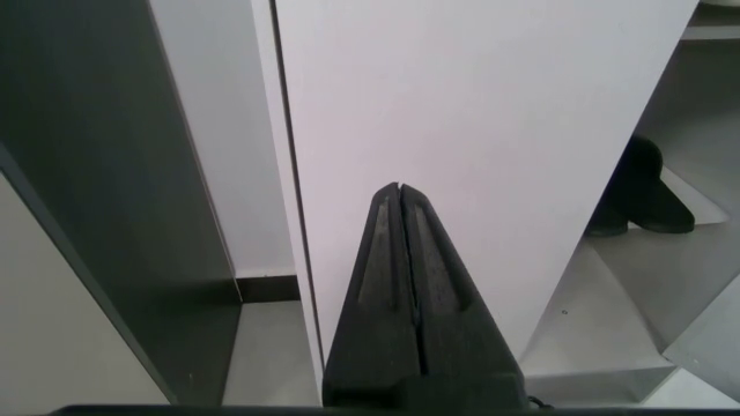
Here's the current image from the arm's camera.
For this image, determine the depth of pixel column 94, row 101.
35.6 centimetres
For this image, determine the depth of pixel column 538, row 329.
58.9 centimetres
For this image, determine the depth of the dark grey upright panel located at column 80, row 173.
33.4 centimetres
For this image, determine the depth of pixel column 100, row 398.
46.8 centimetres
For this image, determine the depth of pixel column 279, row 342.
72.8 centimetres
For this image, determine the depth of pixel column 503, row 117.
27.7 centimetres
